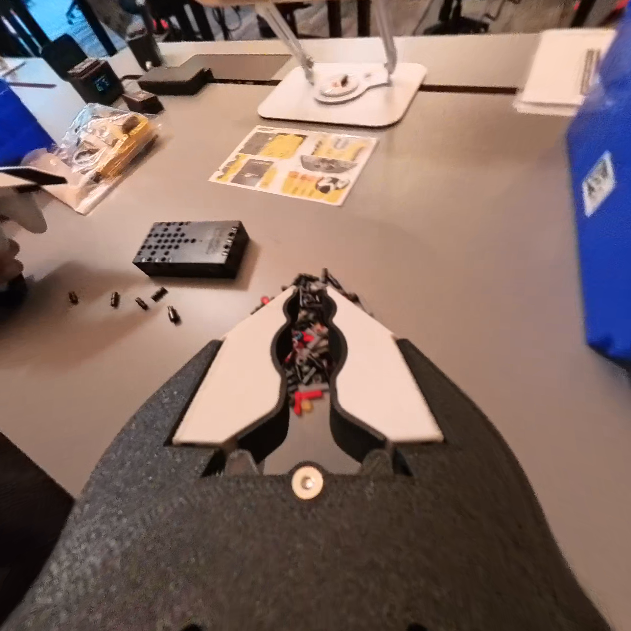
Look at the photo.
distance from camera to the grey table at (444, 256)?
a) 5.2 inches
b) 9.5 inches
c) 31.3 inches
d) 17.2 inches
b) 9.5 inches
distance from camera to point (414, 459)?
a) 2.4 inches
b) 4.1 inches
a) 2.4 inches
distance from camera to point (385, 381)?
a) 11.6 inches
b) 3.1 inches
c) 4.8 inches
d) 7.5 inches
b) 3.1 inches
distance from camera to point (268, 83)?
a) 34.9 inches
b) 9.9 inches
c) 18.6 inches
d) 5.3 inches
c) 18.6 inches
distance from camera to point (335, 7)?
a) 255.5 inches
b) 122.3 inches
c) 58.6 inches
c) 58.6 inches
